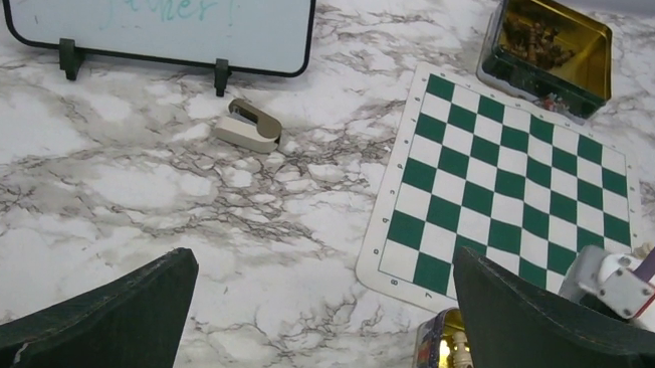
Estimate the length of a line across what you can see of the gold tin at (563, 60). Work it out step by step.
True span ~ 18.2 cm
Endpoints: (488, 27), (610, 82)
Apparent span = sqrt((610 - 488)**2 + (82 - 27)**2) = 134 px
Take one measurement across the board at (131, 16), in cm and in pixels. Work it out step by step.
True span ~ 29.9 cm
Endpoints: (5, 16), (312, 16)
Apparent span = 312 - 5 = 307 px
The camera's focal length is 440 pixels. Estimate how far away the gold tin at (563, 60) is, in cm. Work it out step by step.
Depth = focal length * true span / apparent span = 440 * 18.2 / 134 = 59.8 cm
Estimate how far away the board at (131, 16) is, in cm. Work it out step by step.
Depth = focal length * true span / apparent span = 440 * 29.9 / 307 = 42.9 cm
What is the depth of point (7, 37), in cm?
45.4
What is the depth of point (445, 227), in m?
0.472
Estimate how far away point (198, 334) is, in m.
0.366
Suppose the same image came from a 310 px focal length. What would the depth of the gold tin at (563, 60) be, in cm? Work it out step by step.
Depth = focal length * true span / apparent span = 310 * 18.2 / 134 = 42.1 cm
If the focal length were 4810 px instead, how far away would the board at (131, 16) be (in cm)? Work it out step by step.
Depth = focal length * true span / apparent span = 4810 * 29.9 / 307 = 468.5 cm
